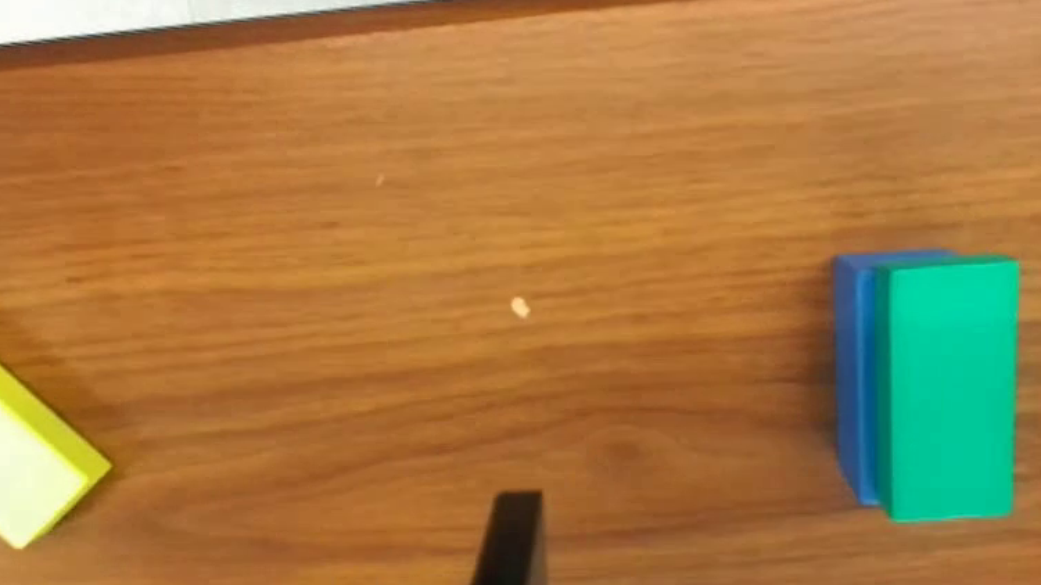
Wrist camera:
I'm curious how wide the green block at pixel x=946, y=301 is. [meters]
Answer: around 0.031 meters
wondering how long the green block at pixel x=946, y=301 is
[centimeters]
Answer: around 6.0 centimeters
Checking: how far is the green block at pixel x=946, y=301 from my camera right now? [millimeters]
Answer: around 225 millimeters
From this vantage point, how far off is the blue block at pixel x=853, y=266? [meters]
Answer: around 0.249 meters
